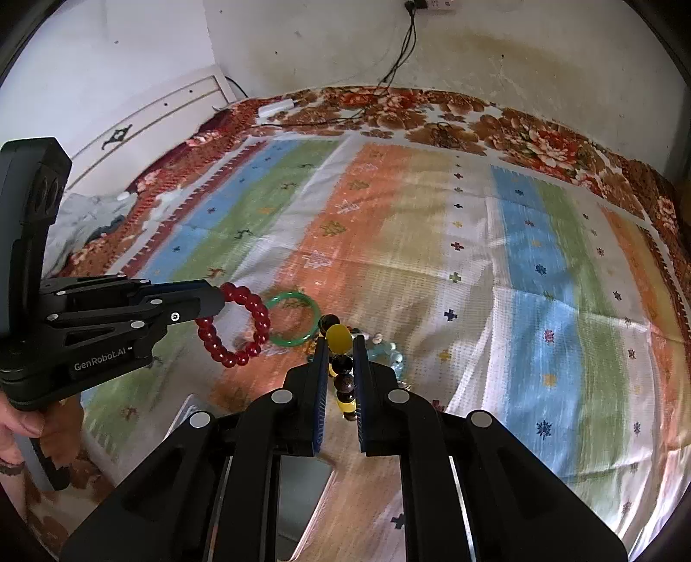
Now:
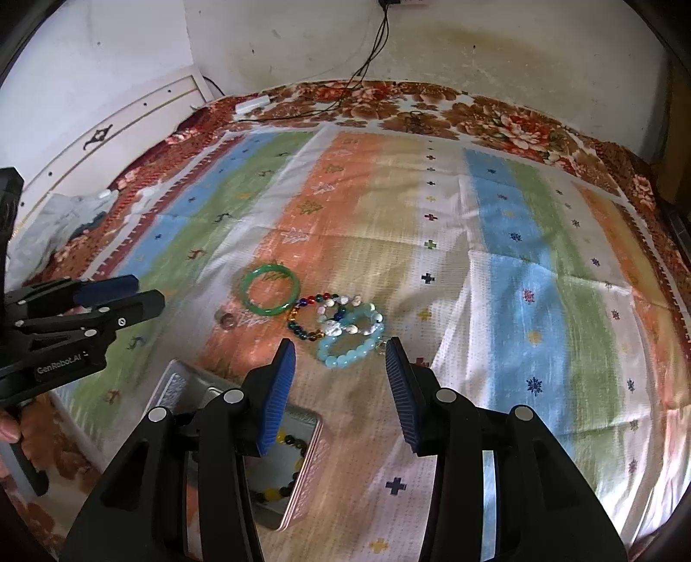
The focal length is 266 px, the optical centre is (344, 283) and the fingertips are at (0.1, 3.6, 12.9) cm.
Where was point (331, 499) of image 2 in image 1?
[339, 528]
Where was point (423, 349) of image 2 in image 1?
[440, 392]
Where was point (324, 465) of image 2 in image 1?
[335, 497]
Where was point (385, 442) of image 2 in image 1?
[394, 481]
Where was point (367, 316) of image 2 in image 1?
[387, 354]
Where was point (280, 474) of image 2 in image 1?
[300, 509]
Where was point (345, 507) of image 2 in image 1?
[351, 536]
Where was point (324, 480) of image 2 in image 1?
[334, 510]
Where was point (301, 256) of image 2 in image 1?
[322, 283]
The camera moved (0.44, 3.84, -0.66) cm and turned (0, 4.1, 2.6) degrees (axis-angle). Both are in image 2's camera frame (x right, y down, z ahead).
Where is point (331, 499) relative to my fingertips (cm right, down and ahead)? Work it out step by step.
Match in image 1: (339, 528)
Lens distortion: too large to triangulate
Estimated depth ≈ 16.3 cm
Right of the camera ≈ -1.0 cm
Down from the camera ≈ 17.6 cm
Offset = (right, down, depth) - fingertips = (-1.0, 17.6, 16.3) - (0.1, 3.6, 12.9) = (-1.1, 14.0, 3.4) cm
Would closing now pinch that exact spot? no
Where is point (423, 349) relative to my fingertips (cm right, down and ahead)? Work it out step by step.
Match in image 1: (440, 392)
Lens distortion: too large to triangulate
Estimated depth ≈ 25.0 cm
Right of the camera ≈ 7.8 cm
Down from the camera ≈ 6.6 cm
Offset = (right, down, depth) - fingertips = (7.8, 6.6, 25.0) - (0.1, 3.6, 12.9) = (7.7, 3.0, 12.1) cm
Would closing now pinch that exact spot? no
